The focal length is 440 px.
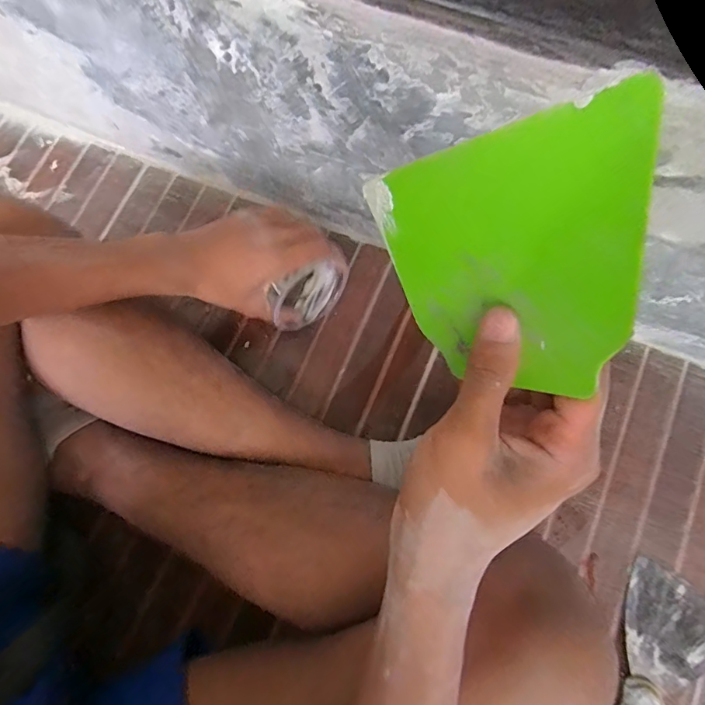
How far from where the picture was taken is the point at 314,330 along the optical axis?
0.46 metres

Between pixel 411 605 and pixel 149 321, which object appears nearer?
pixel 411 605

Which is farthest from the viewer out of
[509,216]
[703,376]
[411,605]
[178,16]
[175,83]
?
[703,376]

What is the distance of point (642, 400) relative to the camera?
444 mm

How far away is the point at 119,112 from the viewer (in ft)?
1.46

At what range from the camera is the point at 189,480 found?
352mm

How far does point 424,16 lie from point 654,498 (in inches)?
17.64

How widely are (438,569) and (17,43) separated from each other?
0.56 m

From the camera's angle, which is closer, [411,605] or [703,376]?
[411,605]

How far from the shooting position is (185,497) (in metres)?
0.34

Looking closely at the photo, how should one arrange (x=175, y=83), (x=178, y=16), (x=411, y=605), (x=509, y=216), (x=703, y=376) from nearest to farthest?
(x=509, y=216), (x=411, y=605), (x=178, y=16), (x=175, y=83), (x=703, y=376)

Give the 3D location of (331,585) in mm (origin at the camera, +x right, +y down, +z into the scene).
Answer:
(-14, 158, 296)

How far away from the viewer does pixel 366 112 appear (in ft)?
1.00

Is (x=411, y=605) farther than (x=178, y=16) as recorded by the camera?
No

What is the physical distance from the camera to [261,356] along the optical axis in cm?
46.2

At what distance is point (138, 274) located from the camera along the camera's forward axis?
1.138 feet

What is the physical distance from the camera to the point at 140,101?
1.341 feet

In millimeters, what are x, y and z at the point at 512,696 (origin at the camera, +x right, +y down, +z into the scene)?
(83, 178, 227)

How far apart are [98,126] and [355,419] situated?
435 millimetres

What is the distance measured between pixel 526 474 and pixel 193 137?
43.1 centimetres

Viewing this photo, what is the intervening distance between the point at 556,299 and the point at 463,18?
0.568 feet

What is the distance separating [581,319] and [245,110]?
0.32 metres

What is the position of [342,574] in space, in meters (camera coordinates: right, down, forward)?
(-0.007, 0.149, 0.295)
